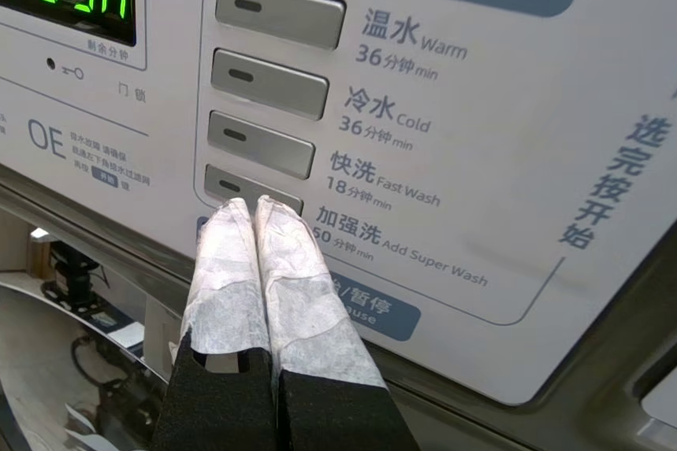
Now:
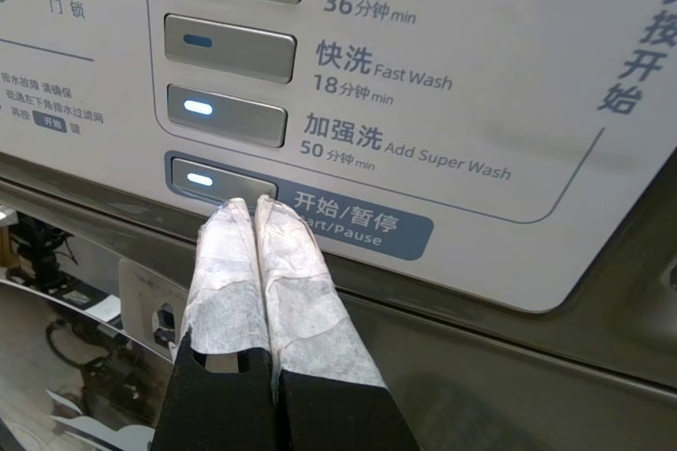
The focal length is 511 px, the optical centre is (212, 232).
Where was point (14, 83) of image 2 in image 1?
[80, 141]
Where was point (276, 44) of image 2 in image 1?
[295, 146]
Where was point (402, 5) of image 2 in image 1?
[402, 135]
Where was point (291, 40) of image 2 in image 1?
[308, 145]
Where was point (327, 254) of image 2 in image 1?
hidden
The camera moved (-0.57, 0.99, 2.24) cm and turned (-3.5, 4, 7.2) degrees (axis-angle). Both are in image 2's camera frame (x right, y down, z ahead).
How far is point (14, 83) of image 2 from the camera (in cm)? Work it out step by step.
In image 1: (80, 141)
Lens distortion: small
With the camera's turn undone = (80, 141) rotated by (3.5, -4, -7.2) degrees = (27, 126)
Parallax in y = 126 - 83 = 43 px
Pixels from centre = 126 - 232 = -106 px
Depth = (focal length * move down - pixels from centre * move ahead) / parallax = (511 * 0.99 - (-106) * 2.24) / 43 = (505.89 - (-237.44)) / 43 = 743.33 / 43 = 17.3 cm
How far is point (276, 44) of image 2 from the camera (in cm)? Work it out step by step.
In image 1: (295, 146)
Lens distortion: small
With the camera's turn undone = (295, 146) rotated by (3.5, -4, -7.2) degrees = (246, 107)
Parallax in y = 107 - 44 = 63 px
Pixels from centre = 107 - 232 = -125 px
Depth = (focal length * move down - pixels from centre * move ahead) / parallax = (511 * 0.99 - (-125) * 2.24) / 63 = (505.89 - (-280)) / 63 = 785.89 / 63 = 12.5 cm
